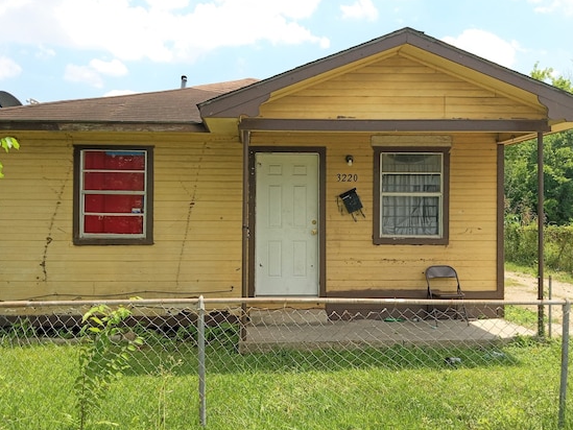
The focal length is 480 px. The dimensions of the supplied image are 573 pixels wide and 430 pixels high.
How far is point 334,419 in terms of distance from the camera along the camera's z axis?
3608 mm

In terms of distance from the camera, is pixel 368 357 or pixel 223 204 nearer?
pixel 368 357

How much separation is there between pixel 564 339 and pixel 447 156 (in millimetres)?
4270

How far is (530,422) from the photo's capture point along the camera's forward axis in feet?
11.2

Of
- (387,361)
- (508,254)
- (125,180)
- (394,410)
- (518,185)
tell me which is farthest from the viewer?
(518,185)

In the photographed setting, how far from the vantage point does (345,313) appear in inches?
280

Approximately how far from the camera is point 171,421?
340cm

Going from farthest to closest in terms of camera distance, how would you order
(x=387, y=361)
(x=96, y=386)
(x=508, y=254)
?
(x=508, y=254) → (x=387, y=361) → (x=96, y=386)

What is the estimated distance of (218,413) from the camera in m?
3.57

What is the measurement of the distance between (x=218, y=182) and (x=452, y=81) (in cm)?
349

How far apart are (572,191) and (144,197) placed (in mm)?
25774

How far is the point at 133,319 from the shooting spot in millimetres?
6834

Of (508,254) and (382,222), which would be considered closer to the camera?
(382,222)

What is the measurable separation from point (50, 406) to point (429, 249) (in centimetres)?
540

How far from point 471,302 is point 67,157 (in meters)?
5.92

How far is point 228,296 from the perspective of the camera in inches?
278

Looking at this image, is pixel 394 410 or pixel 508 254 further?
pixel 508 254

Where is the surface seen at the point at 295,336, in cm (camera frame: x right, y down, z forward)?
(12, 150, 591)

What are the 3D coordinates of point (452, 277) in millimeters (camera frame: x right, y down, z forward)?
(2470, 923, 7148)

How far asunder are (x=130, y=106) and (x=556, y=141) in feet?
92.3

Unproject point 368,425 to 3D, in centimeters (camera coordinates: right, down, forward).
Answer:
(59, 151, 346)

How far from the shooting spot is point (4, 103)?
27.1 feet

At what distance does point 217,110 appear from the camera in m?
5.55
